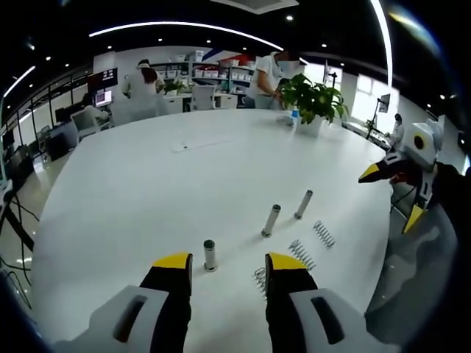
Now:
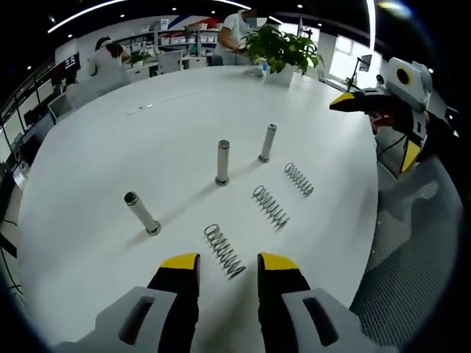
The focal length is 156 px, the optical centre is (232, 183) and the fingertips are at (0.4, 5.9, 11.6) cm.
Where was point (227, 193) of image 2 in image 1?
[270, 244]
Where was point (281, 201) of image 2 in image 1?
[310, 252]
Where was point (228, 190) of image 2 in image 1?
[271, 241]
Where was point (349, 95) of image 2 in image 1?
[375, 168]
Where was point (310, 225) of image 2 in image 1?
[329, 271]
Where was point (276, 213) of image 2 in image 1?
[306, 261]
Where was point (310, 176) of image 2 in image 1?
[333, 232]
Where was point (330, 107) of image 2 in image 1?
[359, 180]
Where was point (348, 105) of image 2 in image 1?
[373, 176]
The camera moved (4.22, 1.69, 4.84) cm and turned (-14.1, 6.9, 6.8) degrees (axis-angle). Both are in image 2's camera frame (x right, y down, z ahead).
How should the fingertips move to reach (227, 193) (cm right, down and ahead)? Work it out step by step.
In image 1: (270, 244)
Lens distortion: too large to triangulate
Estimated depth ≈ 18.3 cm
Right of the camera = (x − centre x) × depth / focal length = (227 − 232) × 18.3 / 156 = -0.6 cm
Down from the camera = (y − centre y) × depth / focal length = (193 − 183) × 18.3 / 156 = 1.2 cm
From the fingertips = (right, down, depth) − fingertips = (-0.6, 1.2, 18.3) − (0.4, 5.9, 11.6) = (-1.0, -4.7, 6.7) cm
Is that point where the fingertips would close? no
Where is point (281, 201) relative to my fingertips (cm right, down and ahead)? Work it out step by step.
In image 1: (310, 252)
Lens distortion: too large to triangulate
Estimated depth ≈ 18.2 cm
Right of the camera ≈ 6.0 cm
Down from the camera ≈ 2.2 cm
From the fingertips = (right, down, depth) − fingertips = (6.0, 2.2, 18.2) − (0.4, 5.9, 11.6) = (5.6, -3.7, 6.6) cm
Is that point where the fingertips would close? no
